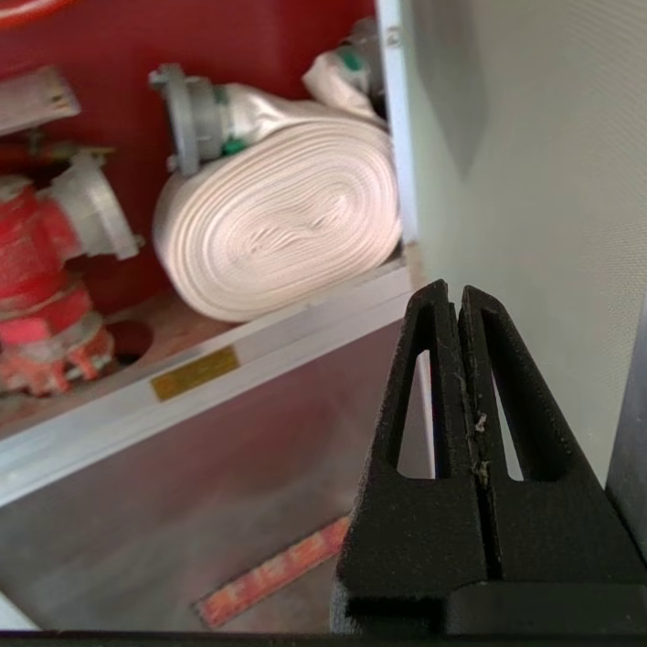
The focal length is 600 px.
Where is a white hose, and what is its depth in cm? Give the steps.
Location: (279, 223)
Edges: (164, 188), (397, 239)
Span in the image = √((397 - 164)² + (239 - 188)²) = 239 px
True span ≈ 26.3 cm
Depth = focal length · true span / span in the image = 600 · 26.3 / 239 = 66.0 cm
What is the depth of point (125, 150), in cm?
63.4
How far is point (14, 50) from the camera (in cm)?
54.2
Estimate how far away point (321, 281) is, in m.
0.696
